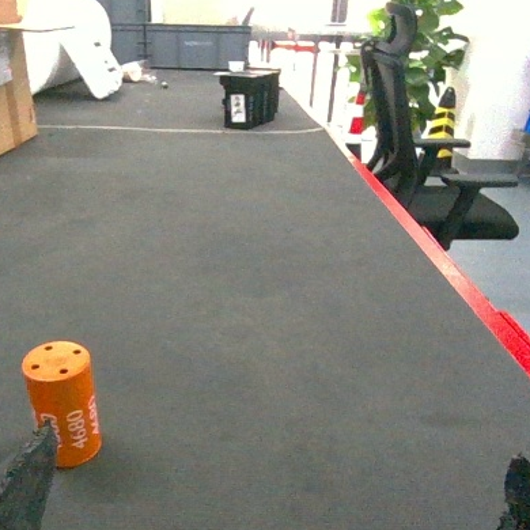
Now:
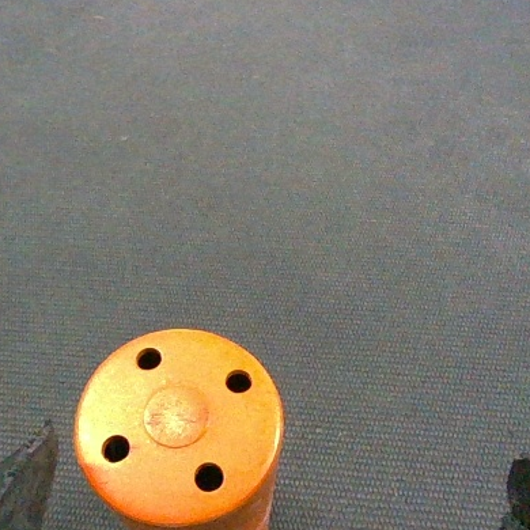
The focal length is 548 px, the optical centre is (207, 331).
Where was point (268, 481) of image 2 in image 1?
[83, 376]
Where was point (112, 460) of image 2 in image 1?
[33, 369]
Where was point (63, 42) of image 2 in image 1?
[20, 268]
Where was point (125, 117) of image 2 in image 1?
[52, 301]
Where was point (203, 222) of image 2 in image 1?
[87, 344]
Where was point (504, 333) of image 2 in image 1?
[222, 380]
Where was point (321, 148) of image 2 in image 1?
[152, 314]
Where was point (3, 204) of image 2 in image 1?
out of view
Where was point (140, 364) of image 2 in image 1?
[45, 349]
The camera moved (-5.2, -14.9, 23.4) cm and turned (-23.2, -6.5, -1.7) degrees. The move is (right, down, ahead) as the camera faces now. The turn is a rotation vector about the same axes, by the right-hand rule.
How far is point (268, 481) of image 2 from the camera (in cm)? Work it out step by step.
In image 1: (83, 376)
Lens distortion: small
Corrected for the turn = (83, 376) rotated by (23.2, 6.5, 1.7) degrees = (145, 146)
Shift in y = 146 - 481 = -335 px
Pixels from centre = 146 - 331 = -185 px
Depth = (focal length * move down - pixels from centre * move ahead) / shift = (548 * (-14.9) - (-185) * 23.4) / (-335) = (-8165.2 - (-4329)) / (-335) = -3836.2 / (-335) = 11.5 cm
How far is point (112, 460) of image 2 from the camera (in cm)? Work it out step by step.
In image 1: (33, 369)
Lens distortion: small
Corrected for the turn = (33, 369) rotated by (23.2, 6.5, 1.7) degrees = (95, 137)
Shift in y = 137 - 460 = -323 px
Pixels from centre = 137 - 331 = -194 px
Depth = (focal length * move down - pixels from centre * move ahead) / shift = (548 * (-14.9) - (-194) * 23.4) / (-323) = (-8165.2 - (-4539.6)) / (-323) = -3625.6 / (-323) = 11.2 cm
